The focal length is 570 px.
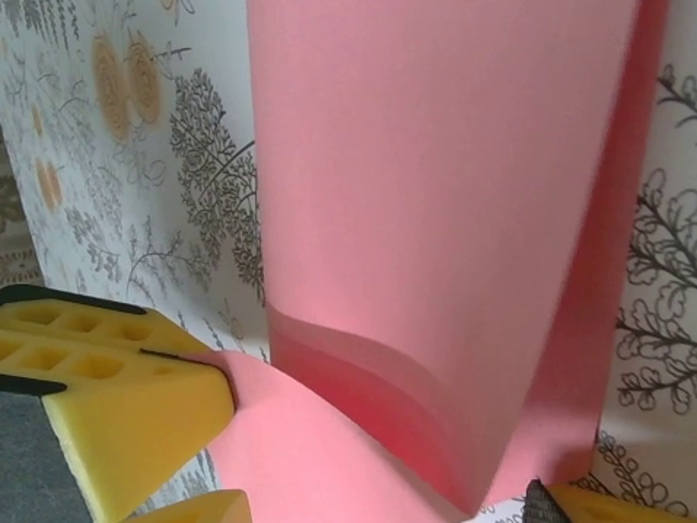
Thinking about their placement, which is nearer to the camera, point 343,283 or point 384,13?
point 384,13

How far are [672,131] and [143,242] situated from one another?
0.22 meters

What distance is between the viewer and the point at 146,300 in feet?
0.89

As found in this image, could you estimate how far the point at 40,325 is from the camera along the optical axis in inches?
5.75

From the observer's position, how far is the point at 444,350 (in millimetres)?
99

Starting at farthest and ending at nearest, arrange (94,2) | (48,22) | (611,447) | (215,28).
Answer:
(48,22) > (94,2) > (215,28) > (611,447)

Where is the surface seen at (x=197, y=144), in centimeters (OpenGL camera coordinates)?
(-4.5, 3.5, -17.7)

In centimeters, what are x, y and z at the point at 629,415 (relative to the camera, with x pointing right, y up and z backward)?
(3.9, -2.2, -7.6)

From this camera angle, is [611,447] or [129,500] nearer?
[611,447]

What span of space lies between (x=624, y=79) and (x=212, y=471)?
0.24 m

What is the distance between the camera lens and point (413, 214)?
0.10 metres

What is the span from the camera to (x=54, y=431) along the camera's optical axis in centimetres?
11.8

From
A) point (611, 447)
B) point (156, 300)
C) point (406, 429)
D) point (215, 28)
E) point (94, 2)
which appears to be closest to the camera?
point (611, 447)

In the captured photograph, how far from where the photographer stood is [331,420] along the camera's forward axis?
126 millimetres

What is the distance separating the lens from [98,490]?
4.80 inches

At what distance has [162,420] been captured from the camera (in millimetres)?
131

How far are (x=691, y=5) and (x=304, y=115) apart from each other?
73 mm

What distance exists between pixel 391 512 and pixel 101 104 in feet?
0.69

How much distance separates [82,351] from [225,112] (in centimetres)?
7.1

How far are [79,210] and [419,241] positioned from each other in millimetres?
293

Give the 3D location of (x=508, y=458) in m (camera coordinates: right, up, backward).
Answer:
(0.027, -0.033, -0.093)

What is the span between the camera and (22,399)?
116 mm

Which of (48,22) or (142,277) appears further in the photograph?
(48,22)
